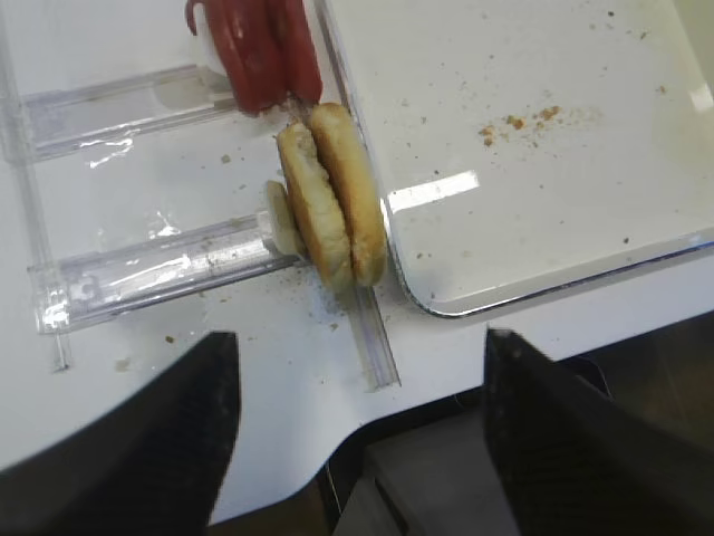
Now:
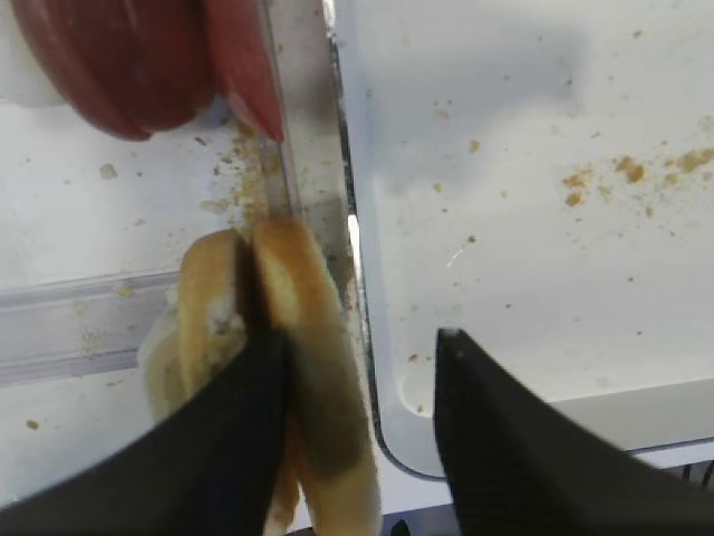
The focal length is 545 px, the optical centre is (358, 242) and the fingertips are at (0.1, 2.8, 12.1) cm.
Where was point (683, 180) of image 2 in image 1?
[547, 124]
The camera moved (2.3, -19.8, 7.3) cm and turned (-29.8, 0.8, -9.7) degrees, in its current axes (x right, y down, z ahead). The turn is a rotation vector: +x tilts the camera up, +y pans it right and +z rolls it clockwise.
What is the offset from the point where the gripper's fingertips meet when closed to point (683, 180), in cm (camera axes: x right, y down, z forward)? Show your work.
In image 1: (547, 124)
Lens distortion: small
Without the rotation = (547, 124) rotated by (29.8, -0.8, 9.7) degrees = (642, -195)
Shift in y = -195 - 180 = -375 px
Pixels from centre = -195 - 242 = -437 px
Depth = (focal length × move down - pixels from centre × move ahead) / shift = (545 × (-19.8) - (-437) × 7.3) / (-375) = (-10791 - (-3190.1)) / (-375) = -7600.9 / (-375) = 20.3 cm
Right of the camera = (x - centre x) × depth / focal length = (683 - 358) × 20.3 / 545 = 12.1 cm
Down from the camera = (y - centre y) × depth / focal length = (180 - 242) × 20.3 / 545 = -2.3 cm
Offset = (right, down, depth) - fingertips = (12.1, -2.3, 20.3) - (0.1, 2.8, 12.1) = (12.0, -5.1, 8.2) cm
Between the fingers? no
